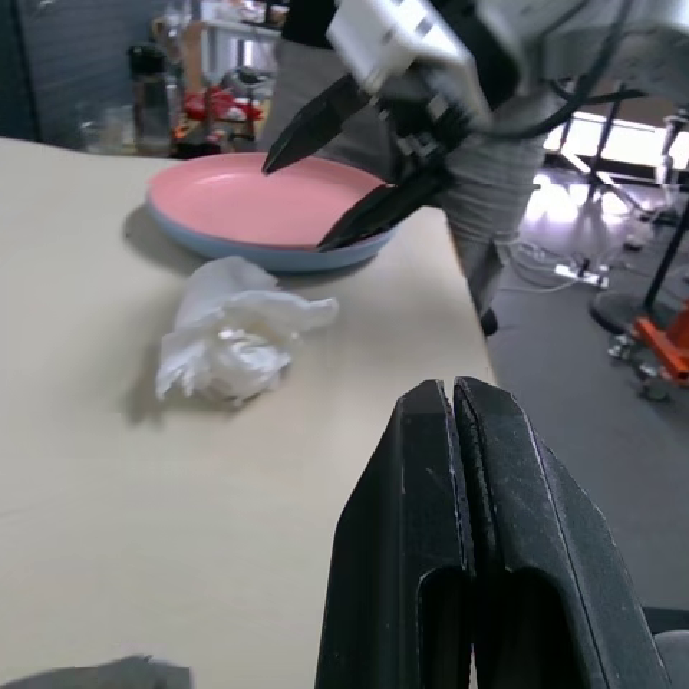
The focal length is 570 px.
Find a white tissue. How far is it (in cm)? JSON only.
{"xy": [238, 326], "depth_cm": 25.8}
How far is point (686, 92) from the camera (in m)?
0.289
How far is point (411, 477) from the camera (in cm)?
6.7
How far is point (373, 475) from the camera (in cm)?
7.4
